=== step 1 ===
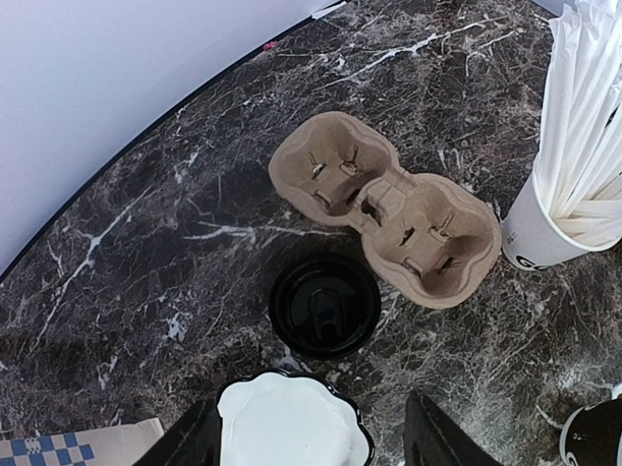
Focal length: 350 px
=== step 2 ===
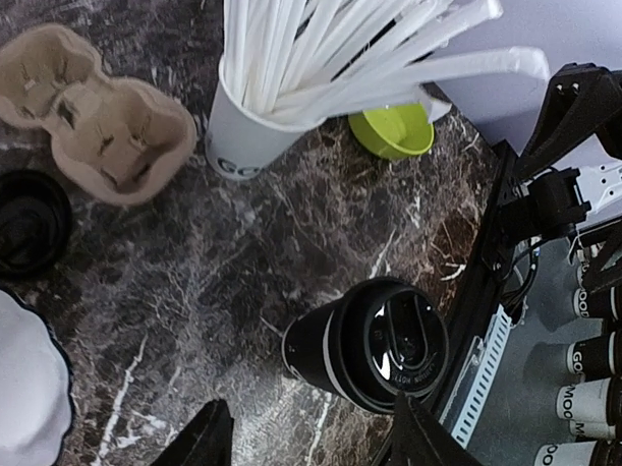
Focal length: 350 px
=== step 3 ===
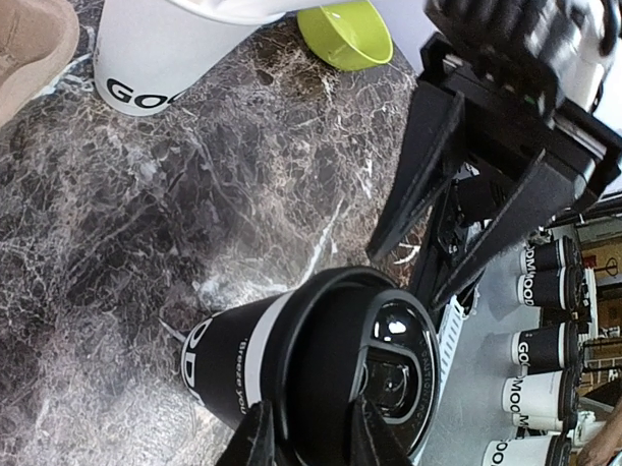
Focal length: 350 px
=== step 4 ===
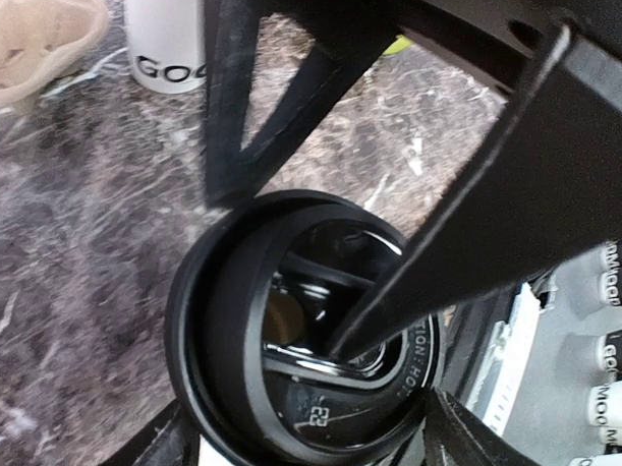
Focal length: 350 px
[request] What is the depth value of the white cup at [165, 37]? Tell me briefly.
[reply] It's roughly 16.2 centimeters from the lens.
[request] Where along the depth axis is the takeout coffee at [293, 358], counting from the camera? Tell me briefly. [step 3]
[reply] Around 9.9 centimeters.
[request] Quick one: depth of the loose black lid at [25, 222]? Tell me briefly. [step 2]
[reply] I'd estimate 20.9 centimeters.
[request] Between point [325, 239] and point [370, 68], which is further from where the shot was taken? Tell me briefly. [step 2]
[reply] My answer is point [325, 239].
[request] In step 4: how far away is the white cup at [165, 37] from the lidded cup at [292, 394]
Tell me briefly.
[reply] About 18.7 centimeters apart.
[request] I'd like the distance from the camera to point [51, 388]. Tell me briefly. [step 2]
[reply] Maybe 18.5 centimeters.
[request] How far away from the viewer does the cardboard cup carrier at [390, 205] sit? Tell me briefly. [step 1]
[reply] I'd estimate 28.6 centimeters.
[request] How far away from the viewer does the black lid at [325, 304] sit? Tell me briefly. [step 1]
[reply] 29.2 centimeters, roughly.
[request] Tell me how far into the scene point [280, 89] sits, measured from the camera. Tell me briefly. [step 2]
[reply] 24.2 centimeters or so.
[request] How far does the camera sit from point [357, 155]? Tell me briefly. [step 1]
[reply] Its depth is about 33.2 centimeters.
